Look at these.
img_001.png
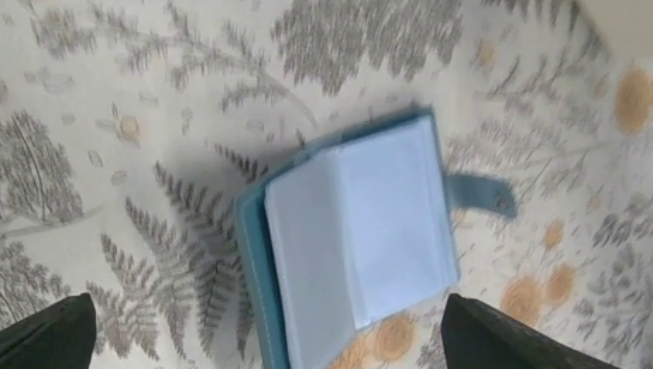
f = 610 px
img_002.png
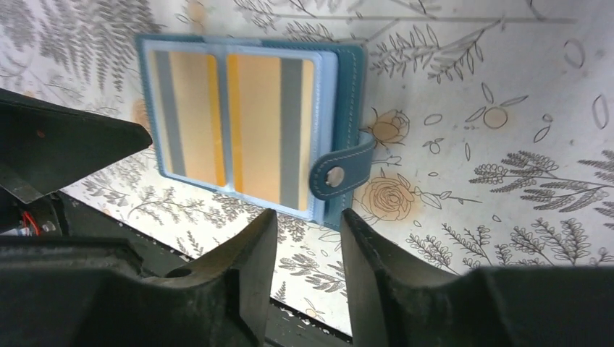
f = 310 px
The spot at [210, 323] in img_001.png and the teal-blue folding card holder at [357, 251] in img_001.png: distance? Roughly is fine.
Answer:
0.08 m
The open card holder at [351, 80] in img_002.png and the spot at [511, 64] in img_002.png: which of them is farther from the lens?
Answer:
the open card holder at [351, 80] in img_002.png
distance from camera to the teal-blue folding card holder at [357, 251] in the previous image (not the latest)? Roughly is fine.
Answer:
0.31 m
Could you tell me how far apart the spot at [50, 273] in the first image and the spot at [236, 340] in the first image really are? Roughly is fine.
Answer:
0.09 m
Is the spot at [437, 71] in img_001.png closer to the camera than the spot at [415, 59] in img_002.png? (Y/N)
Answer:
N
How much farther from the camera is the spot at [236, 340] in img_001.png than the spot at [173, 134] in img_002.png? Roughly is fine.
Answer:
0.07 m
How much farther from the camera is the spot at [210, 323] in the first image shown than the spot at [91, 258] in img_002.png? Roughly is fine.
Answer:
0.18 m
